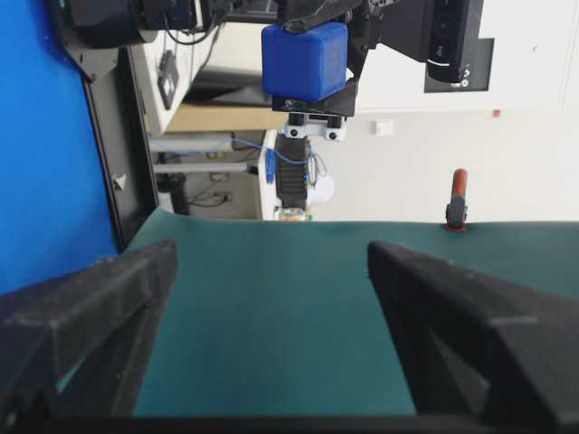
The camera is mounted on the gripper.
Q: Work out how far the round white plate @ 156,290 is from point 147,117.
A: No round white plate in view, so I can't say.
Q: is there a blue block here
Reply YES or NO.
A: YES
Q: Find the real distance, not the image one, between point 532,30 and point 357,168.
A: Measured point to point, point 532,30 and point 357,168 are 0.961 metres apart.
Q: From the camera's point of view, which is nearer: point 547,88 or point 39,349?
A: In the depth comparison of point 547,88 and point 39,349, the closer one is point 39,349.
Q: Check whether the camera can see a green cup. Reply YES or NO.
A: NO
